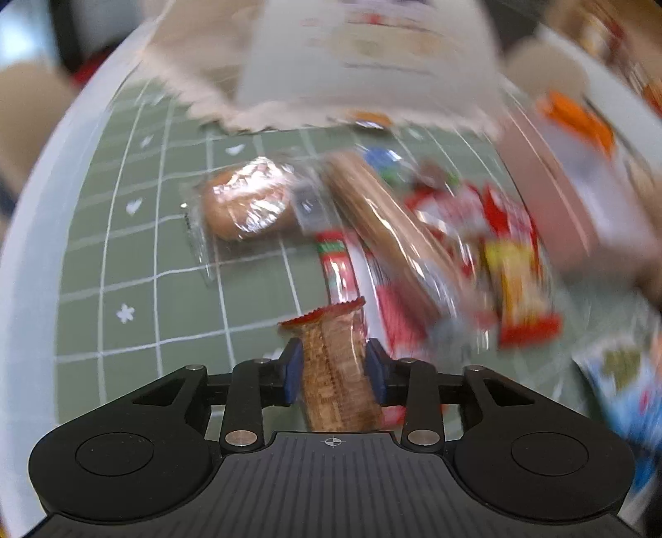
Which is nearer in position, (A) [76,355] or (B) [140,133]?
(A) [76,355]

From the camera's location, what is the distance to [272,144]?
28.7 cm

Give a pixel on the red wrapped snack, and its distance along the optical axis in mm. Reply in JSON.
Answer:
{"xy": [344, 273], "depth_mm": 211}

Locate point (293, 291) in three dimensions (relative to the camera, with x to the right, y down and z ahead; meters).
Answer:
(-0.026, 0.013, 0.212)

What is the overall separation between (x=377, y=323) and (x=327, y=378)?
6.3 cm

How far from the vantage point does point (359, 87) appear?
0.317 m

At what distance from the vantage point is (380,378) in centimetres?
10.3

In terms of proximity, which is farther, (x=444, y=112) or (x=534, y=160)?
(x=444, y=112)

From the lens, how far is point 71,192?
234mm

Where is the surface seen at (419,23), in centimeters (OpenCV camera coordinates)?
(11.3, -32.1, 28.9)

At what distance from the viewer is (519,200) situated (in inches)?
11.78

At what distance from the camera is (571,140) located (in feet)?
1.058

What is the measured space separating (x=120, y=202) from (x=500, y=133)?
1.449 ft

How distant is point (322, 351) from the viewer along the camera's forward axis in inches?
5.89

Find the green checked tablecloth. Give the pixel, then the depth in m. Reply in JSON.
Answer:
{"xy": [124, 257], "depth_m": 0.208}

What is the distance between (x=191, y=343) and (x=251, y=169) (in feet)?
0.435

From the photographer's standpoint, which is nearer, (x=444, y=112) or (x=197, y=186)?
(x=197, y=186)

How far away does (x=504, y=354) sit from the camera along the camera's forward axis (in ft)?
0.673

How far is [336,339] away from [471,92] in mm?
395
